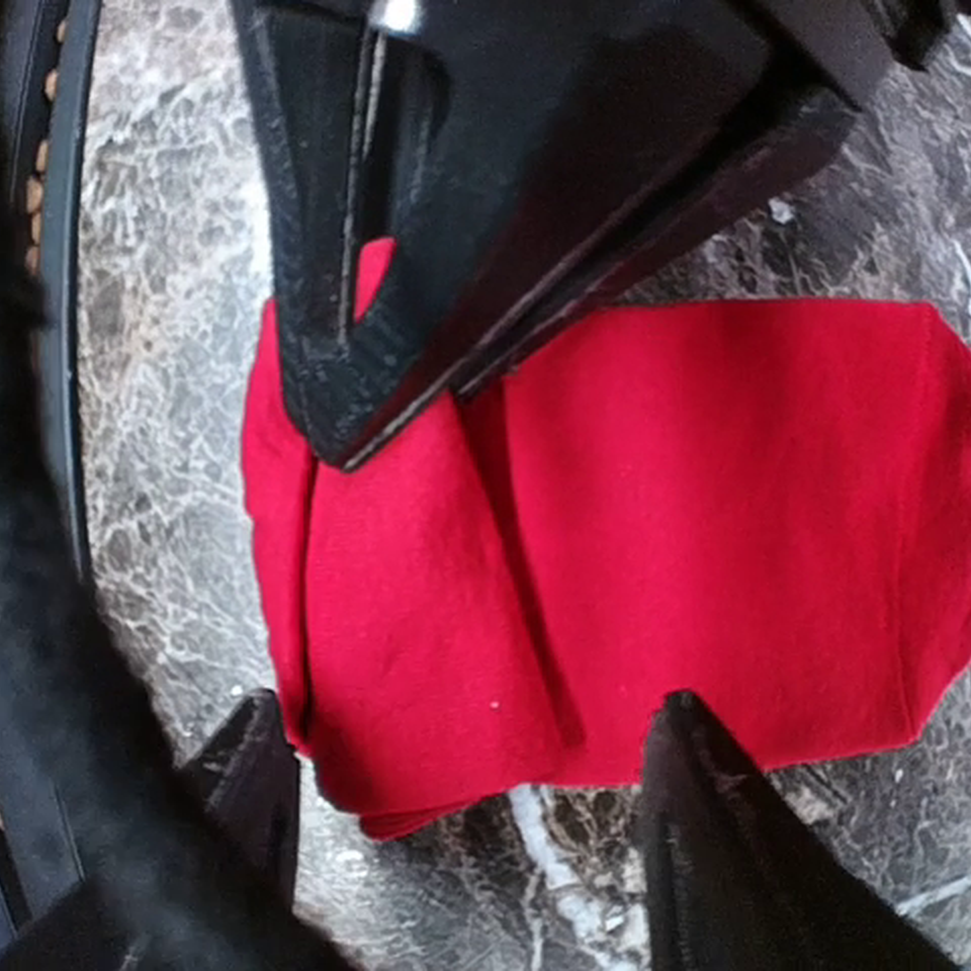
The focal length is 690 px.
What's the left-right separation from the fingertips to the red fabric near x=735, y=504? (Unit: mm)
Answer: right 42 mm
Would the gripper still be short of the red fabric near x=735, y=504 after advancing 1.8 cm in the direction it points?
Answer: yes
